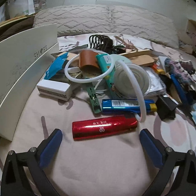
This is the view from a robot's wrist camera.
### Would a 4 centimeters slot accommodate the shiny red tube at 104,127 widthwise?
Yes.

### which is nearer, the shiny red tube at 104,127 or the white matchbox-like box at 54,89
The shiny red tube, it seems.

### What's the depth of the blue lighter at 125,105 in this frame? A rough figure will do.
Close to 12 centimeters.

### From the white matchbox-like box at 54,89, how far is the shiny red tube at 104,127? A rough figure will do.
About 9 centimeters.

